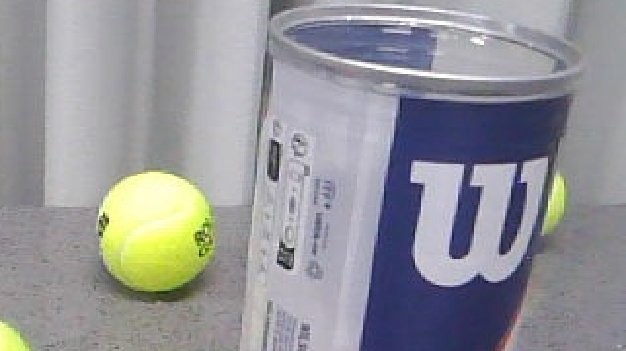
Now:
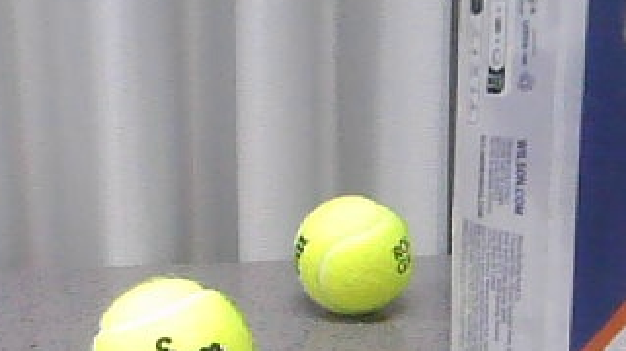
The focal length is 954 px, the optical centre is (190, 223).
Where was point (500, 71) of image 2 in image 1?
[291, 249]
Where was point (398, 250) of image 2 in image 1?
[201, 235]
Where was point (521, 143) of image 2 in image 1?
[305, 326]
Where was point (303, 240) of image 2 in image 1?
[105, 218]
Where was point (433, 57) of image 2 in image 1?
[252, 10]
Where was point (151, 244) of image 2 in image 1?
out of view
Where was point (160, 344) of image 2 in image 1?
out of view
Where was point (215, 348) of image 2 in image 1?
out of view
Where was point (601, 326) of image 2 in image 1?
out of view
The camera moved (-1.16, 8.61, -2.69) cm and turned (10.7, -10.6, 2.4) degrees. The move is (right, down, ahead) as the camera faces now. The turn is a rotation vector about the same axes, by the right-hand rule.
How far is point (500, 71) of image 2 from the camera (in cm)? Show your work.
Same point in image 1: (291, 249)
Lens distortion: small
Corrected for the turn = (291, 249) rotated by (-10.7, 10.6, -2.4) degrees = (485, 427)
Shift in y = 427 - 71 = 356 px
Pixels from centre = 427 - 223 = 204 px
Depth = (focal length * move down - pixels from centre * move ahead) / shift = (954 * 8.61 - 204 * (-2.69)) / 356 = (8213.94 - (-548.76)) / 356 = 8762.7 / 356 = 24.6 cm
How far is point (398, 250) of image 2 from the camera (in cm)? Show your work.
Same point in image 1: (201, 235)
Lens distortion: small
Corrected for the turn = (201, 235) rotated by (-10.7, 10.6, -2.4) degrees = (387, 414)
Shift in y = 414 - 250 = 164 px
Pixels from centre = 414 - 223 = 191 px
Depth = (focal length * move down - pixels from centre * move ahead) / shift = (954 * 8.61 - 191 * (-2.69)) / 164 = (8213.94 - (-513.79)) / 164 = 8727.73 / 164 = 53.2 cm
